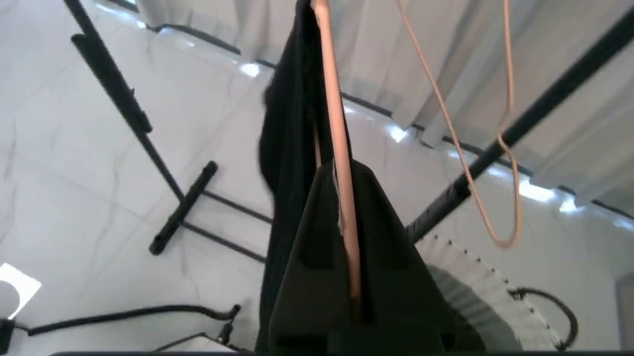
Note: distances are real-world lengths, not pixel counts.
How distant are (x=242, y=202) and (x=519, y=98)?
110.4cm

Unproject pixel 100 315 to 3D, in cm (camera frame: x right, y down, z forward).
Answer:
(-66.8, 42.4, 99.4)

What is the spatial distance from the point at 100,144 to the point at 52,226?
0.35 metres

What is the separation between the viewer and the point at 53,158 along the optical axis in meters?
1.23

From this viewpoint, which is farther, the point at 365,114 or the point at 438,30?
the point at 365,114

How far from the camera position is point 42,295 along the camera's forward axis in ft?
3.29

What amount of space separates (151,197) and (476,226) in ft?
4.18

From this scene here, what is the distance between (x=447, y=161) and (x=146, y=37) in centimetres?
157.9

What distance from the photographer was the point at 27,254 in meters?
1.05

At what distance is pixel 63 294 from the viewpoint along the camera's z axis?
3.316 feet

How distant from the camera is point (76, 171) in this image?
1.21 meters

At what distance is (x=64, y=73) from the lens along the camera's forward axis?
143.2cm

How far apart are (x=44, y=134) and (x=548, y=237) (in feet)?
6.82

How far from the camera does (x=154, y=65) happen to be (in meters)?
1.52

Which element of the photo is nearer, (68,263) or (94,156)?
(68,263)

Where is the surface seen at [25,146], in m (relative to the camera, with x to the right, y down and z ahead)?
(-1.130, -0.132, 1.239)

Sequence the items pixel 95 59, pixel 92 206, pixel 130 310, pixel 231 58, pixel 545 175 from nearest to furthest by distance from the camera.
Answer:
pixel 95 59
pixel 130 310
pixel 92 206
pixel 545 175
pixel 231 58

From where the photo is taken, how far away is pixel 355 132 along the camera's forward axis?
1454 millimetres

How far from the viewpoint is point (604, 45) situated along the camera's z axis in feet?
0.92

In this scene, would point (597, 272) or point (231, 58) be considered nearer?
point (597, 272)

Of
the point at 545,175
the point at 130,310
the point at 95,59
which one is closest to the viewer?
the point at 95,59

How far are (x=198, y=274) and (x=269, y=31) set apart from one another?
3.505 feet

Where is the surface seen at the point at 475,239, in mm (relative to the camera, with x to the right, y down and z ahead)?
(632, 235, 1261)
